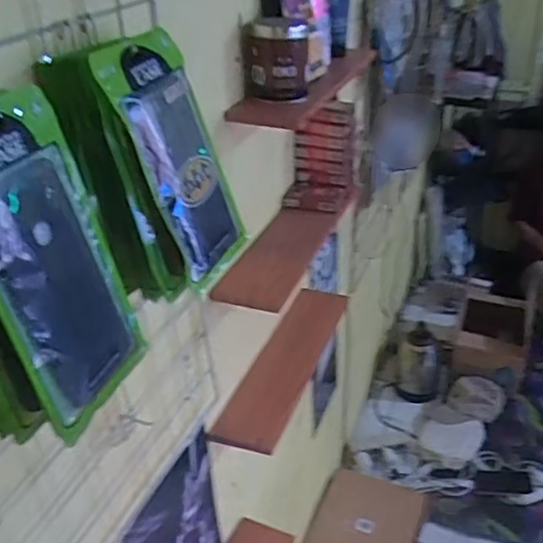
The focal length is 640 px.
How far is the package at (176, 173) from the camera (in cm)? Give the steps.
Edge pixels: (122, 38), (209, 283)
Physical size: about 22.6 cm
Size in pixels = sqrt((209 - 122)^2 + (283 - 38)^2) = 260 px
Distance from the camera = focal length * physical size / size in pixels = 640 * 22.6 / 260 = 55.6 cm
